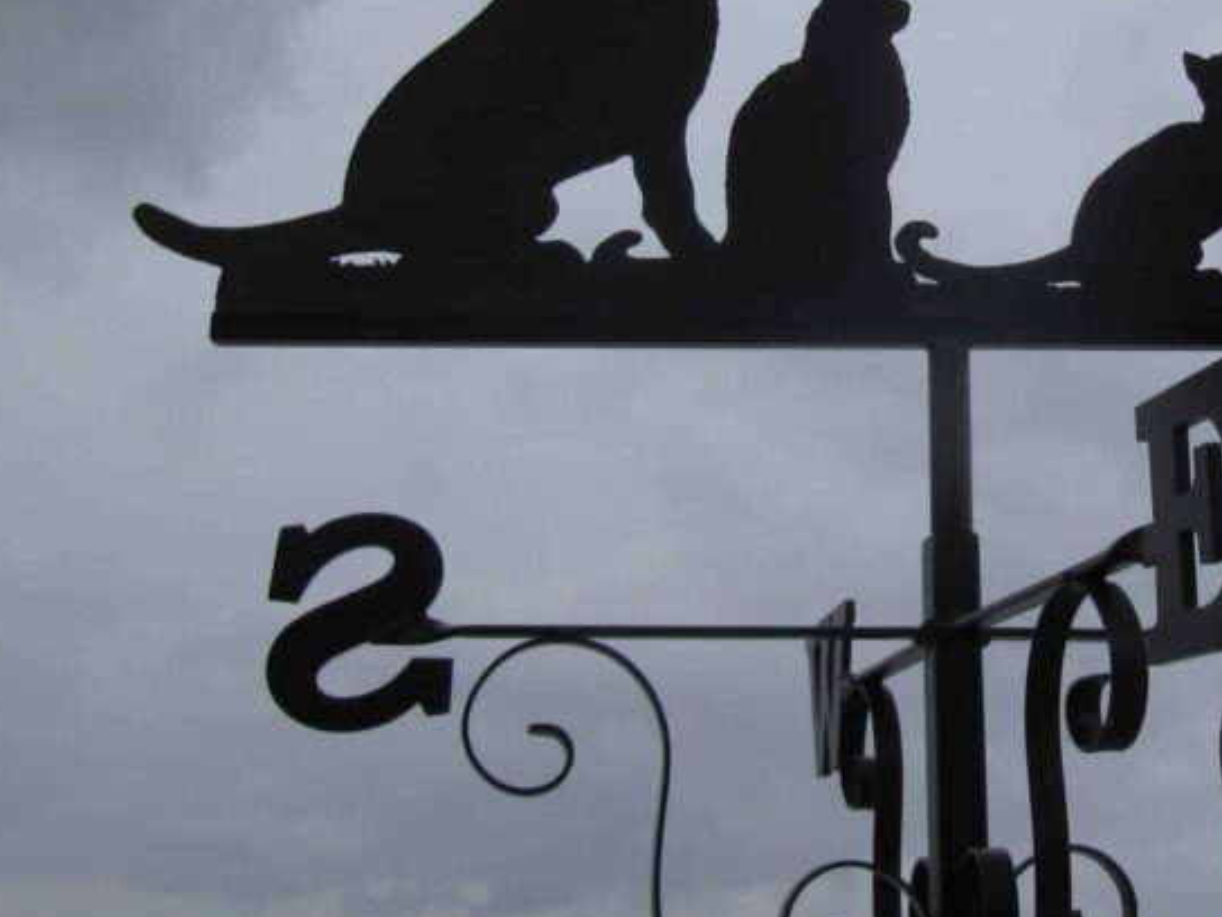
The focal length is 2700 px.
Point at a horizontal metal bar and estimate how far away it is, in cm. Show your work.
Pixel: (657, 630)
Edges: (382, 639), (922, 630)
Size in the image = sqrt((922 - 382)**2 + (639 - 630)**2) = 540 px
Actual size ~ 25.0 cm
Depth = focal length * actual size / size in the image = 2700 * 25.0 / 540 = 125.0 cm
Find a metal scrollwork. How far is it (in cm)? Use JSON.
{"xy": [1050, 816], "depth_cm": 110.2}
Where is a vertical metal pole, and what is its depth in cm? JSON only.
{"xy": [955, 731], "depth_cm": 124.3}
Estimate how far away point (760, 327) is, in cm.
130.8
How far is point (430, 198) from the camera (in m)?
1.331
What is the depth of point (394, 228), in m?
1.324
